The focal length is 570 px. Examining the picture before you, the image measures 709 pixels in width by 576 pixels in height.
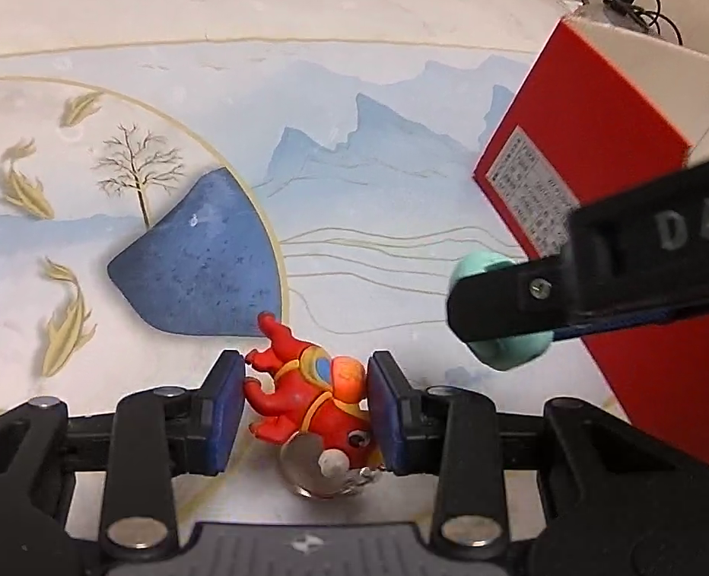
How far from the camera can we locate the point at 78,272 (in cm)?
20.6

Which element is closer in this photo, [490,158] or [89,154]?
[89,154]

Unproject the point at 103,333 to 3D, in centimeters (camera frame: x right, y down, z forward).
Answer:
(-9.1, 1.8, 19.5)

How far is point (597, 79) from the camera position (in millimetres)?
239

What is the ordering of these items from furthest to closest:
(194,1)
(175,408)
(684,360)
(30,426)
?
(194,1) > (684,360) > (175,408) > (30,426)

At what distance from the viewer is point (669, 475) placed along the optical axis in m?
0.070

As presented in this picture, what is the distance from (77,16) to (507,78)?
1.088ft

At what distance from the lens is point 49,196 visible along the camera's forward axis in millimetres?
220

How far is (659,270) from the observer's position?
0.259ft

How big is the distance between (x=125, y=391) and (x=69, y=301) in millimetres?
43

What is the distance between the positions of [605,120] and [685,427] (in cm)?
14.7

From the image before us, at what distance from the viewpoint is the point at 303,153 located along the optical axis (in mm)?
292

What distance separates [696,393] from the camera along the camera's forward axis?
0.724ft

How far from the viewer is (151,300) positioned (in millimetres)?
210

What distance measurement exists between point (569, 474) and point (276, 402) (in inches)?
3.29

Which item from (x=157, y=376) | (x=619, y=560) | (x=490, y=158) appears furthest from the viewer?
(x=490, y=158)

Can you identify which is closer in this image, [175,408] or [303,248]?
[175,408]

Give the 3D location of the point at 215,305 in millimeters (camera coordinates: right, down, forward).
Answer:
(-54, 7, 220)

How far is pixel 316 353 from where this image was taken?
0.152 metres

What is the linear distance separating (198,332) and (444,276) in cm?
12.2

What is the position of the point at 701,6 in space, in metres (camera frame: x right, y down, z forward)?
(0.560, -0.419, 0.696)

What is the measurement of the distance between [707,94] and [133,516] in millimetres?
488

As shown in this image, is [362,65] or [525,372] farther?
[362,65]
